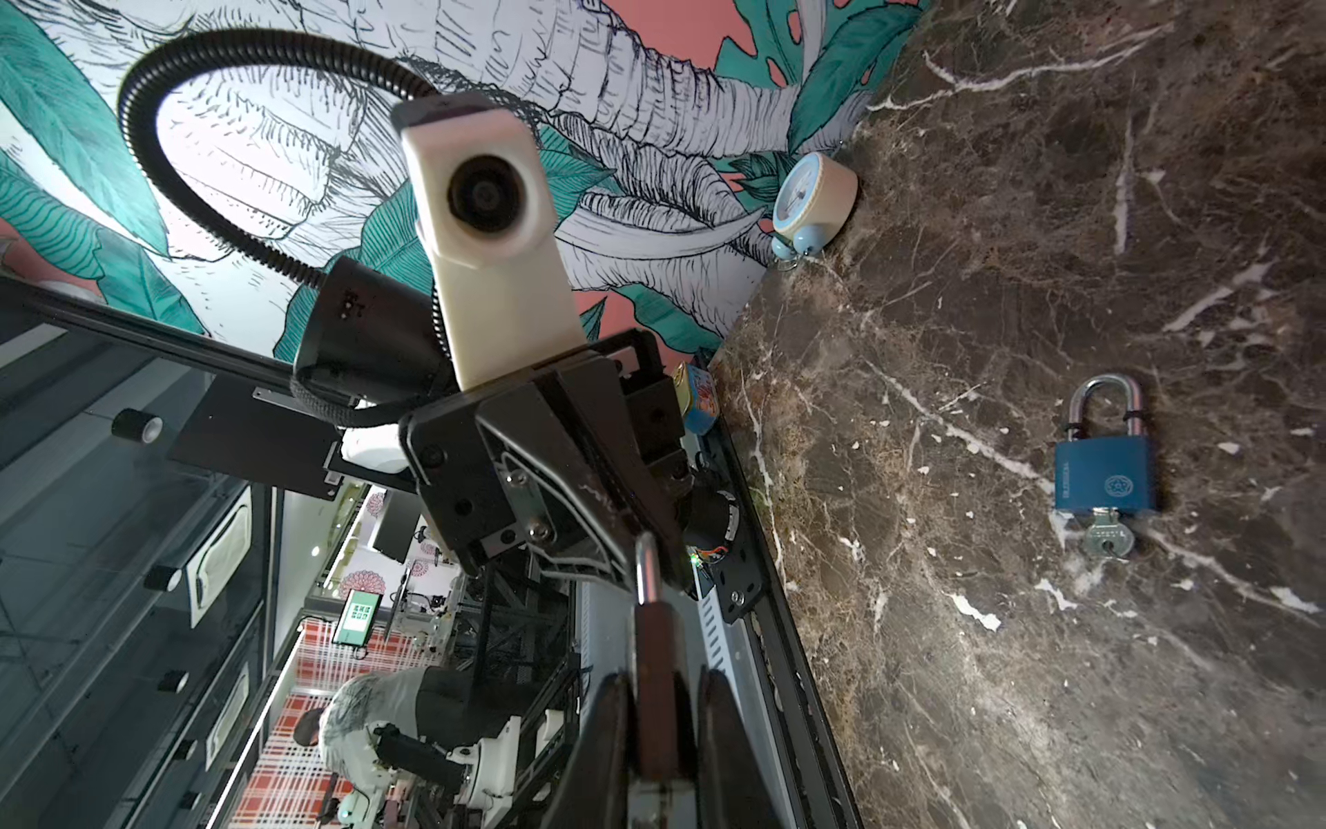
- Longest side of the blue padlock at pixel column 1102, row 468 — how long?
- 7.1 centimetres
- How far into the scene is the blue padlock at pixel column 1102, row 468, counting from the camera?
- 23.2 centimetres
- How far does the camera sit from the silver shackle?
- 25.5 centimetres
